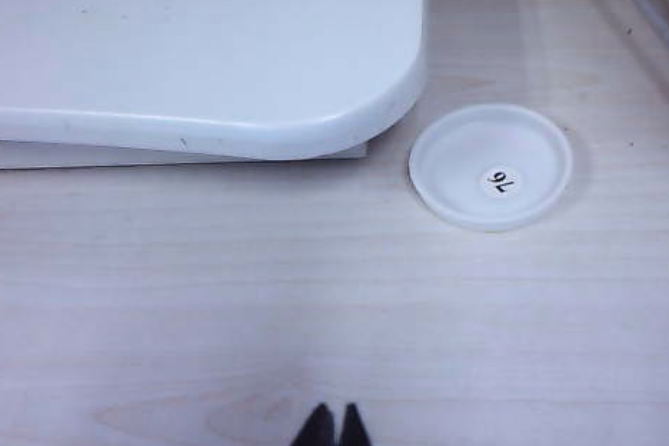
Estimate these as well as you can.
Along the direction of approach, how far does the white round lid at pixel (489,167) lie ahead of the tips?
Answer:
Looks like 6.9 inches.
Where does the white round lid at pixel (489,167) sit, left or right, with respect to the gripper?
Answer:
Right, as far as I can tell.
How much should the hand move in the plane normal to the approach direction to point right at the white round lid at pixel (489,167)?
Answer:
You'd move 1.7 inches right and 2.7 inches down.
